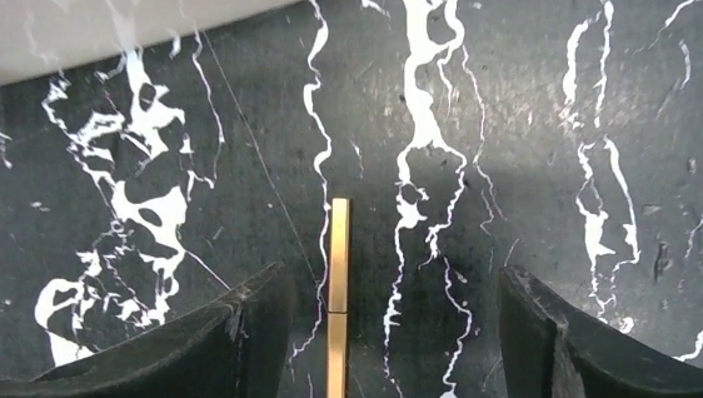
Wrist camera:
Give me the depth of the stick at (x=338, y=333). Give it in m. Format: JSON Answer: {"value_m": 0.196}
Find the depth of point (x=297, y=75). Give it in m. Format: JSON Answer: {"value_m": 0.195}
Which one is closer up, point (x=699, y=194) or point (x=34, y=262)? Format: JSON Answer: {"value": "point (x=699, y=194)"}
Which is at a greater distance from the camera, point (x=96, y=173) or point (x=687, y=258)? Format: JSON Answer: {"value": "point (x=96, y=173)"}
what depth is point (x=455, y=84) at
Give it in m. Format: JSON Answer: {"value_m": 0.186}
